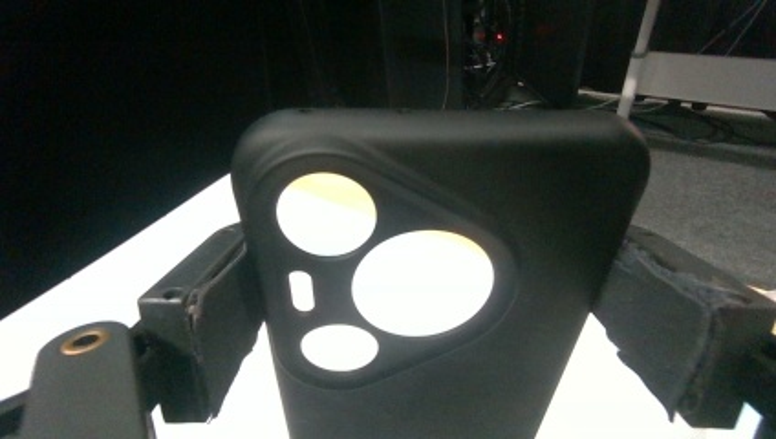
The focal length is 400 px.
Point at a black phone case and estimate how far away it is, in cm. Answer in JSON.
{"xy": [524, 180], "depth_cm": 7.1}
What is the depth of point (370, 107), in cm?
155.4
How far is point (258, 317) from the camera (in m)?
0.088
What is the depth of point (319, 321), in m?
0.084
